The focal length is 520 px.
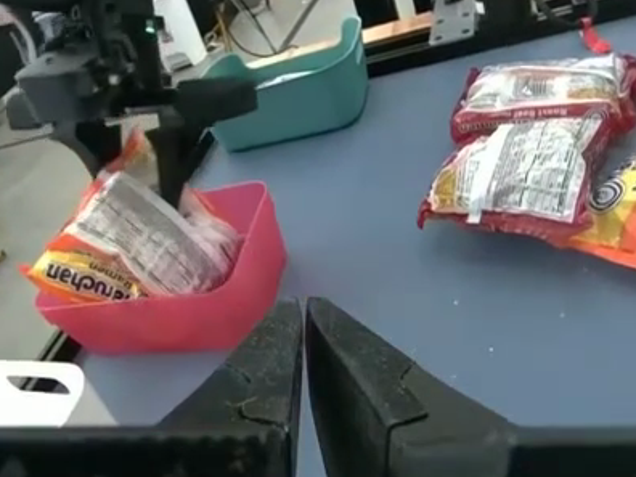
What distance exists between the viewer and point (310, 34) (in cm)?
326.0

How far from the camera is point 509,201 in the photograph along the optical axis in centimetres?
34.2

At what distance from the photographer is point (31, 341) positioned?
186.1 cm

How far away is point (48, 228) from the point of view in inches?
100.37

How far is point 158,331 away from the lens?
0.37 m

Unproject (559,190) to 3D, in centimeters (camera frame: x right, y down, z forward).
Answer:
(14.4, -2.9, 33.2)

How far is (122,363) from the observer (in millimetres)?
408

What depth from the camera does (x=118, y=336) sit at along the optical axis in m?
0.39

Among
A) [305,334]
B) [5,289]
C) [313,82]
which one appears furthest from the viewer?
[5,289]

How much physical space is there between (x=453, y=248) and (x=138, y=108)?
9.52 inches

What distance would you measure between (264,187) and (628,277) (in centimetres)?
24.8

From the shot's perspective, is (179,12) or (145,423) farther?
(179,12)

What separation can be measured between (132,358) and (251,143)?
29.5 centimetres

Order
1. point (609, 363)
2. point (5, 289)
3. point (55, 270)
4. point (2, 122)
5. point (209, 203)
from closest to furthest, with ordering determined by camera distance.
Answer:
point (609, 363) → point (55, 270) → point (209, 203) → point (5, 289) → point (2, 122)

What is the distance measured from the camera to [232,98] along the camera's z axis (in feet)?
1.09

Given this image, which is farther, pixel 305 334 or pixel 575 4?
pixel 575 4

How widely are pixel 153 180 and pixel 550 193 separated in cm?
26.7

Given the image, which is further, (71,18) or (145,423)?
(145,423)

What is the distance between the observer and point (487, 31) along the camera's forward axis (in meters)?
0.60

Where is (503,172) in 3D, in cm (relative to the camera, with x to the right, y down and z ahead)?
(11.9, -4.3, 35.4)

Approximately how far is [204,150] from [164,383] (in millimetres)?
353

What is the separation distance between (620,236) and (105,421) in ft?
1.05

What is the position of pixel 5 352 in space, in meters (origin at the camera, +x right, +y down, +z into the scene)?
(-1.188, 0.436, 1.853)
